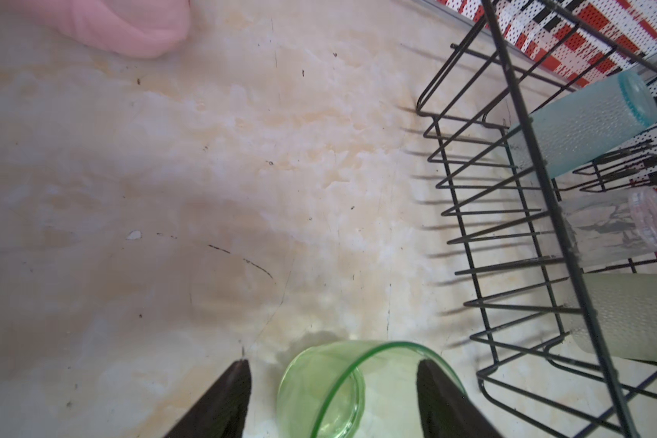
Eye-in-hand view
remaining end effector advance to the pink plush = 0.118 meters
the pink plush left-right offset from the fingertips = left: 0.112 meters
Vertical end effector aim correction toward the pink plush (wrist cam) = up
